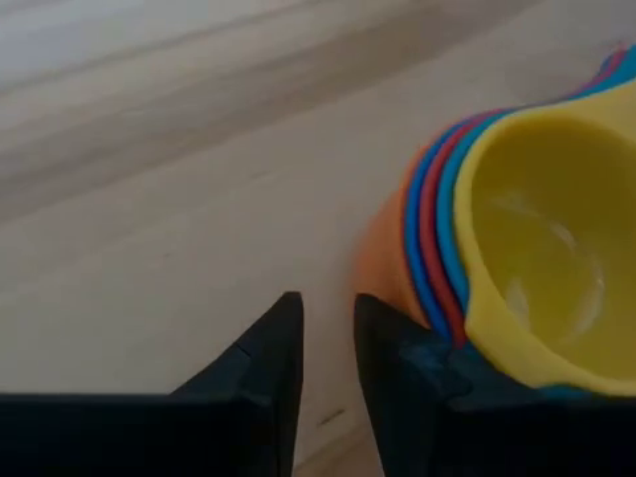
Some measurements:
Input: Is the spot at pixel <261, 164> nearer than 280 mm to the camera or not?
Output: Yes.
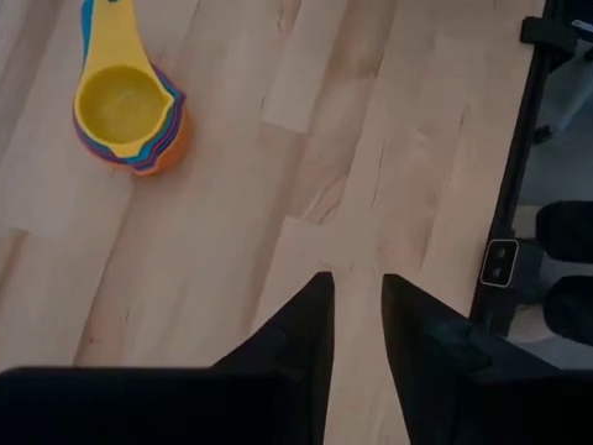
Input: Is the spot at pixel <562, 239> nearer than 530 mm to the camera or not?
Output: No.
